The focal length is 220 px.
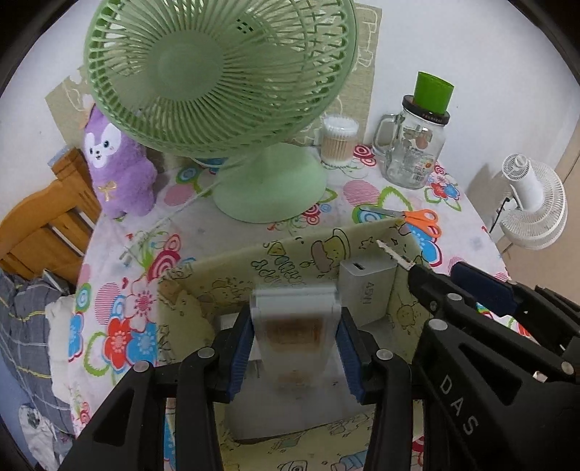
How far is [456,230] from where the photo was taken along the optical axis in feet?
0.903

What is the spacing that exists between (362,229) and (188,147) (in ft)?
0.511

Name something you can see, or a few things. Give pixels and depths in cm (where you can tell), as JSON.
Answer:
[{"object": "wooden chair", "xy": [44, 225]}, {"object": "blurred grey remote control", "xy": [295, 337], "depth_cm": 10.7}, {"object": "green desk fan", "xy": [218, 73], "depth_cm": 9.5}, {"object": "cartoon-printed fabric box", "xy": [290, 254], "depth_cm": 16.0}]

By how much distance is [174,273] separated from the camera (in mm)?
143

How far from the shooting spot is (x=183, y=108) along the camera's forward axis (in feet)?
0.378

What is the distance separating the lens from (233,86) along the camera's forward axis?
106 mm

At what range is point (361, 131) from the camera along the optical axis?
14.59 inches

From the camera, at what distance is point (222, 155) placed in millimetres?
188

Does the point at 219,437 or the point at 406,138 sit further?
the point at 406,138

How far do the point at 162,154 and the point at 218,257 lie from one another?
0.326 metres

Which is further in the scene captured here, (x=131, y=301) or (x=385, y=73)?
(x=385, y=73)

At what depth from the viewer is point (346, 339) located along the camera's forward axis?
0.088 meters

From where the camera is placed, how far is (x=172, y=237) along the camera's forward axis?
281 mm

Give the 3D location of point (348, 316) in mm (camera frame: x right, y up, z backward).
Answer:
(28, -31, -105)

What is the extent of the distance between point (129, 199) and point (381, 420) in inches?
15.13

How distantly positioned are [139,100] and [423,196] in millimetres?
385

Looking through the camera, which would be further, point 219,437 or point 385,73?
point 385,73

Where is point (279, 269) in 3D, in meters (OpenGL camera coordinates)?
(-0.010, -0.012, -0.168)
